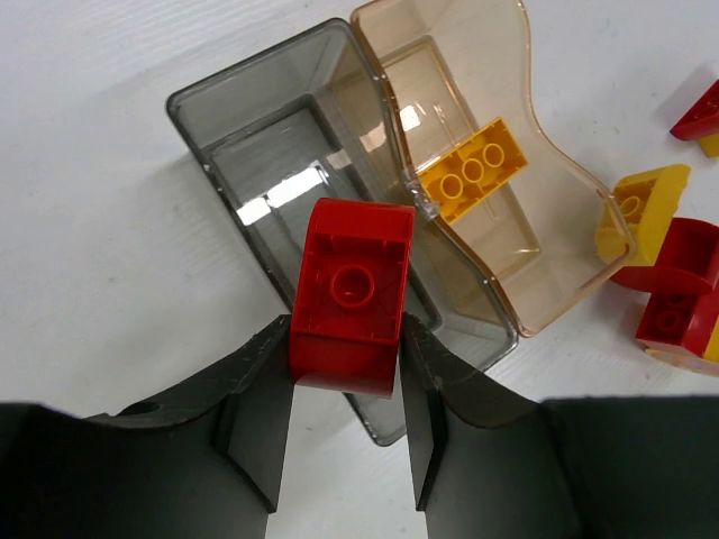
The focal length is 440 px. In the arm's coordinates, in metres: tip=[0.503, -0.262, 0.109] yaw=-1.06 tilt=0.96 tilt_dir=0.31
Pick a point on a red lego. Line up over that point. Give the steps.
Red lego: at (349, 286)
Where the gripper would land: (345, 323)
Gap right in the image ≈ -0.003 m
Gap up in the image ≈ 0.012 m
Image right, in the arm's axes = (cos(yaw), sin(yaw)) = (cos(-1.06), sin(-1.06)) = (0.489, -0.872)
Image up, in the arm's axes = (-sin(yaw), cos(yaw)) = (0.872, 0.489)
Move = gap right * image right + gap up * image up = -0.003 * (0.489, -0.872) + 0.012 * (0.872, 0.489) = (0.009, 0.008) m
Goal = tip + move = (0.503, -0.262) + (0.009, 0.008) = (0.512, -0.254) m
Length of the move = sqrt(0.009^2 + 0.008^2) = 0.012 m
Lined up to begin with (within 0.02 m)? 0.012 < 0.02, so yes
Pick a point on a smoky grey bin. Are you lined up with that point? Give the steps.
Smoky grey bin: at (264, 152)
Where the gripper would land: (345, 323)
Gap right in the image ≈ -0.023 m
Gap up in the image ≈ 0.084 m
Image right, in the arm's axes = (cos(yaw), sin(yaw)) = (cos(-1.06), sin(-1.06)) = (0.489, -0.872)
Image up, in the arm's axes = (-sin(yaw), cos(yaw)) = (0.872, 0.489)
Move = gap right * image right + gap up * image up = -0.023 * (0.489, -0.872) + 0.084 * (0.872, 0.489) = (0.062, 0.061) m
Goal = tip + move = (0.503, -0.262) + (0.062, 0.061) = (0.565, -0.201) m
Length of the move = sqrt(0.062^2 + 0.061^2) = 0.087 m
Lined up (within 0.02 m)? 0.087 >= 0.02, so no
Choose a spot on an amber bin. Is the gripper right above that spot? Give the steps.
Amber bin: at (551, 240)
Where the gripper would land: (345, 323)
Gap right in the image ≈ 0.155 m
Gap up in the image ≈ 0.044 m
Image right, in the arm's axes = (cos(yaw), sin(yaw)) = (cos(-1.06), sin(-1.06)) = (0.489, -0.872)
Image up, in the arm's axes = (-sin(yaw), cos(yaw)) = (0.872, 0.489)
Move = gap right * image right + gap up * image up = 0.155 * (0.489, -0.872) + 0.044 * (0.872, 0.489) = (0.114, -0.114) m
Goal = tip + move = (0.503, -0.262) + (0.114, -0.114) = (0.617, -0.376) m
Length of the move = sqrt(0.114^2 + (-0.114)^2) = 0.161 m
Lined up (within 0.02 m)? 0.161 >= 0.02, so no
